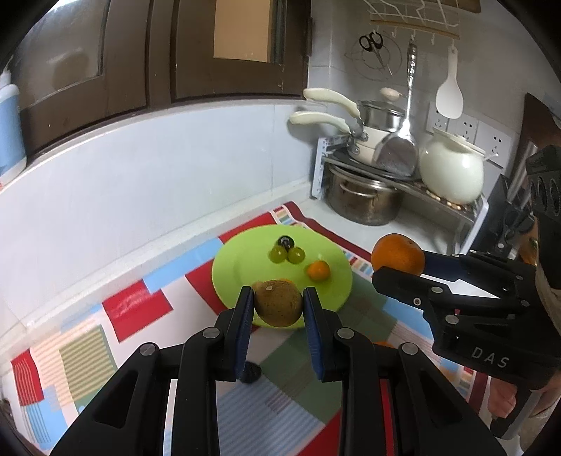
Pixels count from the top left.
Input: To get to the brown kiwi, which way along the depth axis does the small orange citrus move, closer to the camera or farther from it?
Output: closer
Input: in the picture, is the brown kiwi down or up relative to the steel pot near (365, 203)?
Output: down
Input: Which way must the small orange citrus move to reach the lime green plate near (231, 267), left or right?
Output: left
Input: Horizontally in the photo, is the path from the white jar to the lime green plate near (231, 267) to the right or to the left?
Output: left
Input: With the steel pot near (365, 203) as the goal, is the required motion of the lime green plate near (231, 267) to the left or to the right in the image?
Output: right
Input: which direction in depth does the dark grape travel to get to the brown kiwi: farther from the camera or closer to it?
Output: closer
